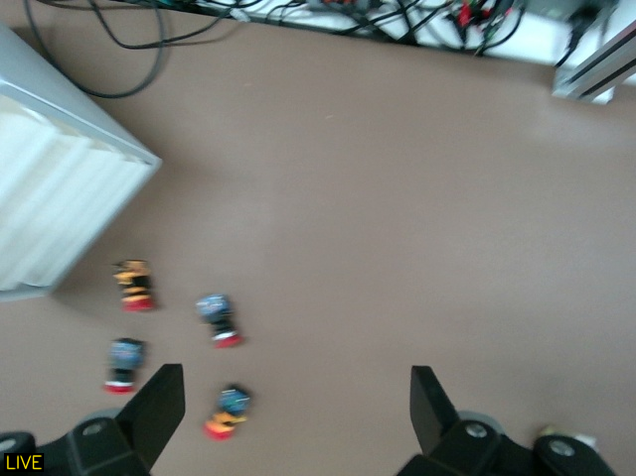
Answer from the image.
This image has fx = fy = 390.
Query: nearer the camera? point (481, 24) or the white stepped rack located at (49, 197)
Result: The white stepped rack located at (49, 197).
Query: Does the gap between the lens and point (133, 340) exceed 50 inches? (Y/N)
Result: N.
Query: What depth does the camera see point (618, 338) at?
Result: ~22 inches.
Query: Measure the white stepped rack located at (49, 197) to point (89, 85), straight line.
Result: ~10 inches.
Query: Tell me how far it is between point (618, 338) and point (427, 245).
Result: ~12 inches.
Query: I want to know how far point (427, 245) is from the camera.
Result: ~23 inches.
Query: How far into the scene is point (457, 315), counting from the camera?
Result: ~22 inches.
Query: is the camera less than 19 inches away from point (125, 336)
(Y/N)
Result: N.
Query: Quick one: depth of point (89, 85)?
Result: ~24 inches.
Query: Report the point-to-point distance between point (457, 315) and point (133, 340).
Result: ~20 inches.
